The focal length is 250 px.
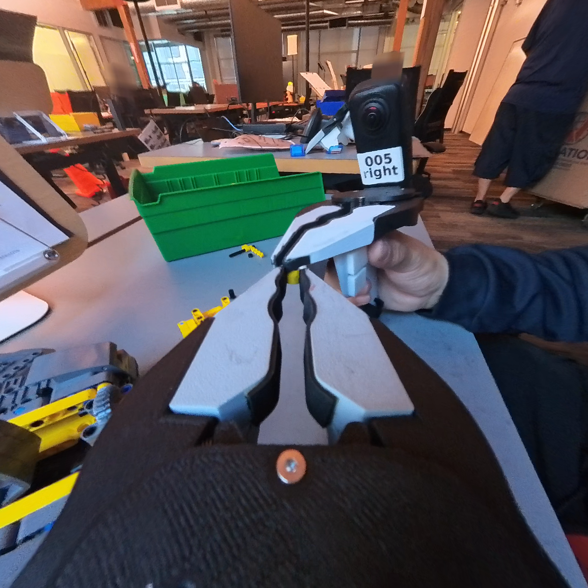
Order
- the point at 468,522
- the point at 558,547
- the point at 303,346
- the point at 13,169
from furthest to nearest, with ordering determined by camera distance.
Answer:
the point at 13,169 > the point at 303,346 > the point at 558,547 > the point at 468,522

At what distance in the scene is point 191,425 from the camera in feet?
0.20

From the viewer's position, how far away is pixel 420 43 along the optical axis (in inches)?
107.15

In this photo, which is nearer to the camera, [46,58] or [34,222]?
[34,222]

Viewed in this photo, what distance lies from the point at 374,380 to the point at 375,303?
196 millimetres

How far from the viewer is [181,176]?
0.49m

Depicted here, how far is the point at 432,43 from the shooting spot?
8.893 ft

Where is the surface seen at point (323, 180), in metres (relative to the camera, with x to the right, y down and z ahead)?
(0.077, -0.295, 0.640)

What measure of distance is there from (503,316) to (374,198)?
183mm

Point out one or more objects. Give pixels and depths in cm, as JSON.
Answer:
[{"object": "person", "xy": [540, 95], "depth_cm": 166.8}, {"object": "green bin", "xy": [222, 206], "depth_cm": 36.9}, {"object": "grey table", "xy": [127, 292], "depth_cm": 32.7}]

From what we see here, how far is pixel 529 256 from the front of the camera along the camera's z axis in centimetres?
26.0

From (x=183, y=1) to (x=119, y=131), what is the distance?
5593 millimetres

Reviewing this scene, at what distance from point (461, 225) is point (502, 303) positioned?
2.23 metres

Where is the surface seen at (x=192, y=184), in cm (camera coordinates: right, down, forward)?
(-20.9, -22.6, 50.9)

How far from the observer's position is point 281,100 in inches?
54.98

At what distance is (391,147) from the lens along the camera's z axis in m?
0.21

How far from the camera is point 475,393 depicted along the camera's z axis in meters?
0.20

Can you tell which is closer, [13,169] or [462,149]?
[13,169]
